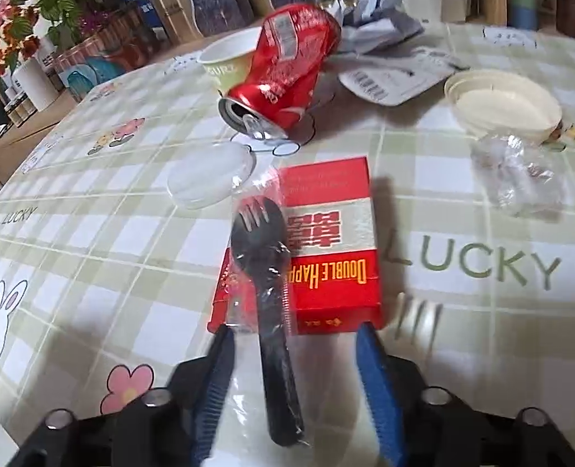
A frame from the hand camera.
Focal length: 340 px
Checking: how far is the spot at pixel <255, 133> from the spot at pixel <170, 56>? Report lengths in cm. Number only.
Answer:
58.7
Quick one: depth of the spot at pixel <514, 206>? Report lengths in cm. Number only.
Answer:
15.6
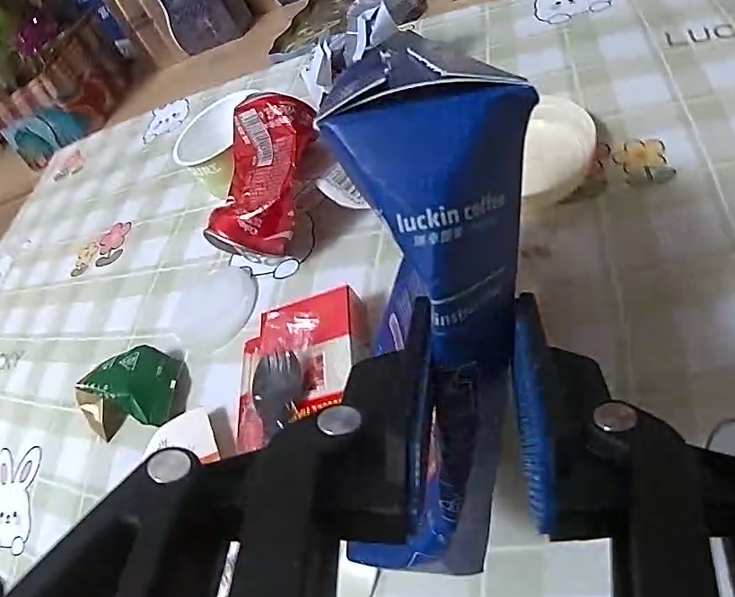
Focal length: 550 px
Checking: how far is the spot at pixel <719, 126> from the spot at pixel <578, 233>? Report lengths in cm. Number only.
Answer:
11.5
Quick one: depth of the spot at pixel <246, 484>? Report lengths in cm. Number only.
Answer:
8.0
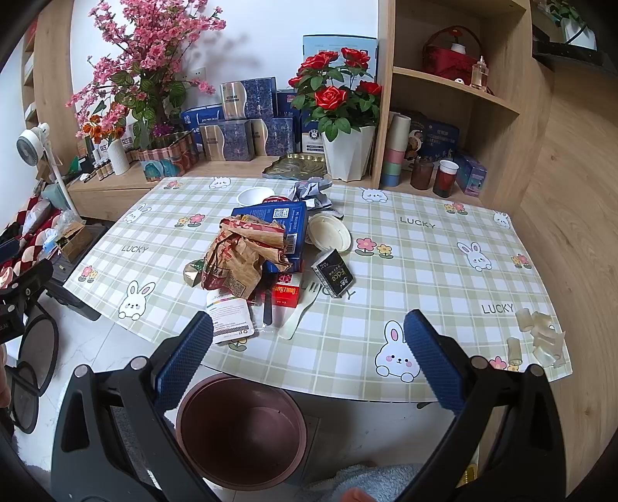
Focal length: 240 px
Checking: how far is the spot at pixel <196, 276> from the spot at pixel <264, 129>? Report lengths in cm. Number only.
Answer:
67.1
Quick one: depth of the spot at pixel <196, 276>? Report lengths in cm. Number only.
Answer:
39.4
